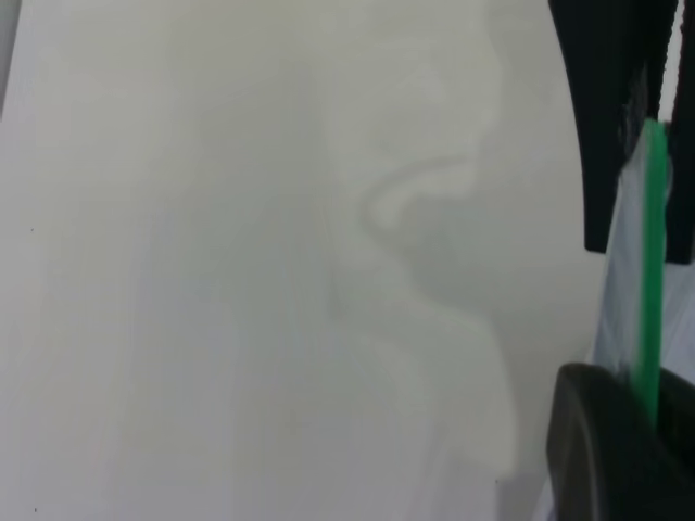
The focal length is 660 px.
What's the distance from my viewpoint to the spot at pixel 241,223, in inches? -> 13.4 inches
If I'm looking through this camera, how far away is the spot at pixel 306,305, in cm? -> 31.6 centimetres
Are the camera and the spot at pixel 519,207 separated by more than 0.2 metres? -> Yes
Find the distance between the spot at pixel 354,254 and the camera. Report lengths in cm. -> 31.9 centimetres
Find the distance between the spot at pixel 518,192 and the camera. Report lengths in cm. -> 30.4 centimetres
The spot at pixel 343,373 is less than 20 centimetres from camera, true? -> No
